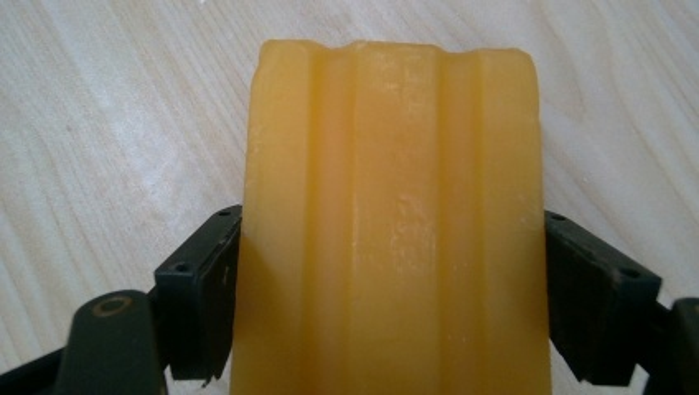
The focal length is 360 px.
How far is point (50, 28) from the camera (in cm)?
12.0
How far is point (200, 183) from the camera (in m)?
0.115
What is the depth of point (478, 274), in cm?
7.8
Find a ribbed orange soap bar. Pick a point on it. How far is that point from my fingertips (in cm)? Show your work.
Where the fingertips would meet: pixel (377, 218), depth: about 11.2 cm
Ribbed orange soap bar: pixel (391, 269), depth: about 7.8 cm
Forward = object depth - fingertip depth = 7.8 - 11.2 = -3.4 cm
Right of the fingertips: about 0.0 cm
Down from the fingertips: about 0.9 cm
Total distance = sqrt(forward^2 + right^2 + down^2) = sqrt((-3.4)^2 + 0.0^2 + 0.9^2) = 3.5 cm
